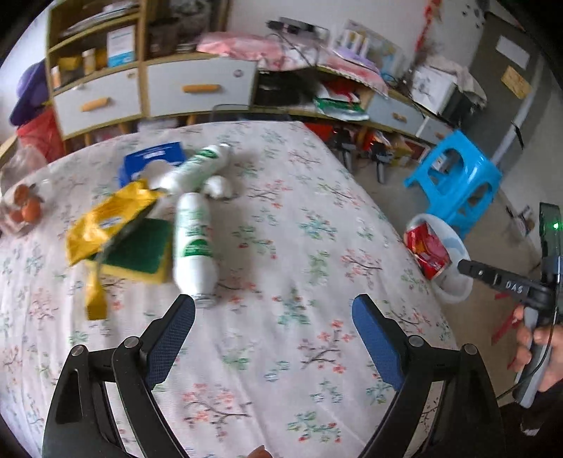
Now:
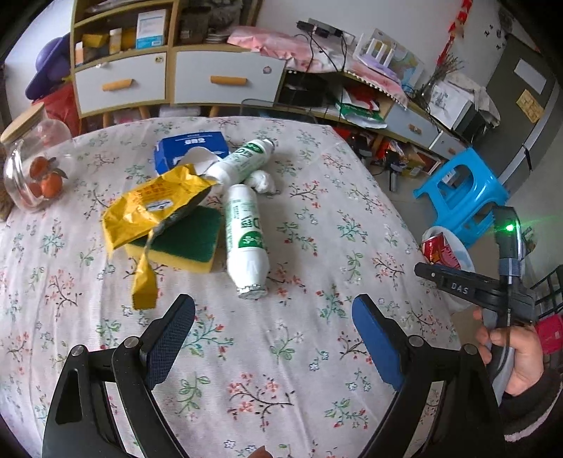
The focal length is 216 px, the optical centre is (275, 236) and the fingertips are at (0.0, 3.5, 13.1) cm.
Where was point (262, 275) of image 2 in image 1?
[207, 283]
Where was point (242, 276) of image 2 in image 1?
[188, 285]
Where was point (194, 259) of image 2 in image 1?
[143, 271]
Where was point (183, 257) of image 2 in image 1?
[134, 269]
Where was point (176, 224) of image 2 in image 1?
[127, 238]
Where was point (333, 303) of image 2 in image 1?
[292, 308]
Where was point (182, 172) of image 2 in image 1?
[134, 188]
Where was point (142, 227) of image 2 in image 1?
[95, 244]
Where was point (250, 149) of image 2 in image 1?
[203, 155]
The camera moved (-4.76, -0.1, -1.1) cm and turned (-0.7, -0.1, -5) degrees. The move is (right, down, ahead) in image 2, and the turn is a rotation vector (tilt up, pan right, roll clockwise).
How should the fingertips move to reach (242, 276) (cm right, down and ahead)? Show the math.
In image 1: (188, 285)
Lens distortion: too large to triangulate
Depth ≈ 17.4 cm
Right of the camera = (x - centre x) × depth / focal length = (242 - 275) × 17.4 / 216 = -2.7 cm
Down from the camera = (y - centre y) × depth / focal length = (276 - 236) × 17.4 / 216 = 3.2 cm
Offset = (right, down, depth) - fingertips = (-2.7, 3.2, 17.4) - (0.0, 3.5, 13.1) = (-2.7, -0.3, 4.3) cm
Would closing now pinch that exact spot? no
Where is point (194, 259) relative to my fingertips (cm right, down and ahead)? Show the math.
In image 1: (143, 271)
Lens distortion: too large to triangulate
Depth ≈ 17.0 cm
Right of the camera ≈ -6.8 cm
Down from the camera ≈ 1.9 cm
Offset = (right, down, depth) - fingertips = (-6.8, 1.9, 17.0) - (0.0, 3.5, 13.1) = (-6.8, -1.6, 3.9) cm
Would closing now pinch that exact spot? no
